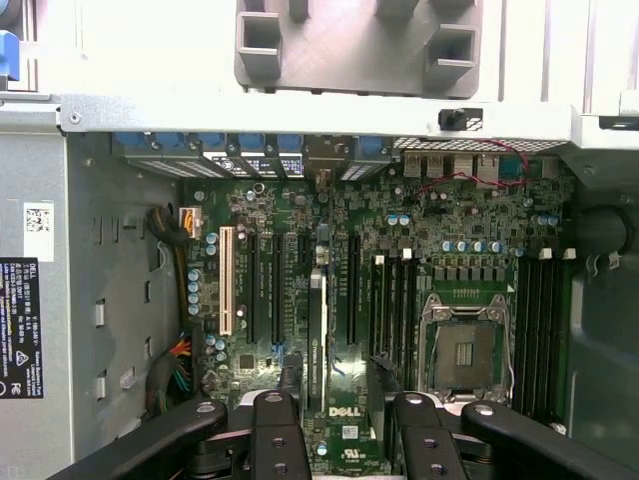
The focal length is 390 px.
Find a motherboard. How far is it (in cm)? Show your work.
Position in the image: (391, 267)
Endpoints: (200, 330), (518, 301)
Apparent span = √((518 − 200)² + (330 − 301)²) = 319 px
Actual span ≈ 26.5 cm
Depth = focal length × actual span / apparent span = 390 × 26.5 / 319 = 32.4 cm
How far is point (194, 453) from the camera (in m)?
0.09
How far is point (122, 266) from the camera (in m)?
0.23
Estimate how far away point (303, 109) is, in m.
0.17
